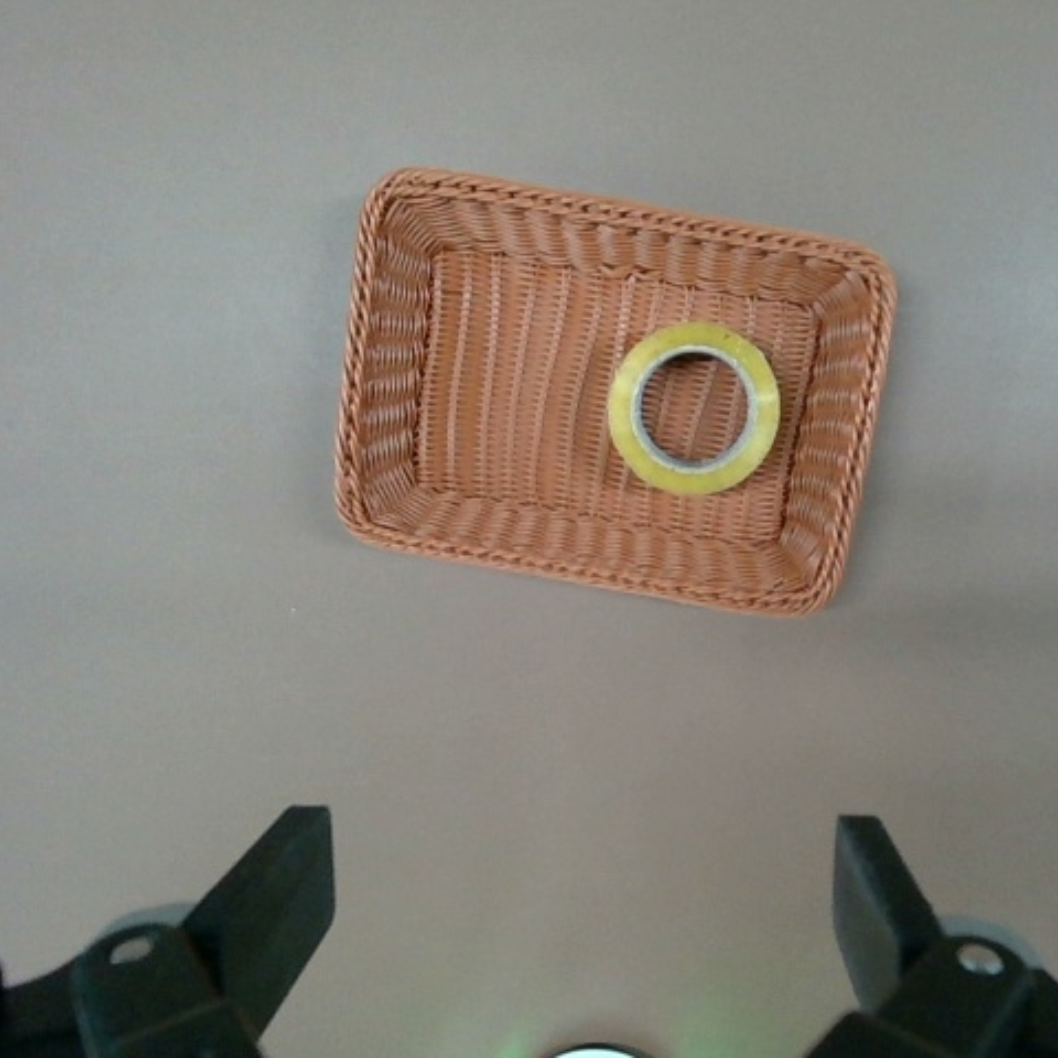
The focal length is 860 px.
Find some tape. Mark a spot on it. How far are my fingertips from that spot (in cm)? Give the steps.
Where the fingertips would meet: at (585, 861), depth ≈ 16.4 cm
Tape: at (664, 472), depth ≈ 57.3 cm
Forward = object depth - fingertip depth = 57.3 - 16.4 = 40.9 cm
Right of the fingertips ≈ 2.7 cm
Down from the fingertips ≈ -10.6 cm
Straight-line distance = sqrt(forward^2 + right^2 + down^2) = sqrt(40.9^2 + 2.7^2 + (-10.6)^2) = 42.3 cm
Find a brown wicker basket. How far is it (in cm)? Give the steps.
Location: (503, 296)
Edges: (349, 347), (868, 439)
Apparent size = sqrt((868 - 349)^2 + (439 - 347)^2) = 527 px
Actual size ≈ 34.1 cm
Distance = focal length * actual size / apparent size = 860 * 34.1 / 527 = 55.6 cm
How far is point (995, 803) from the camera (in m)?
0.660
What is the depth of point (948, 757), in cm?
65.5
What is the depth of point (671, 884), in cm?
67.9
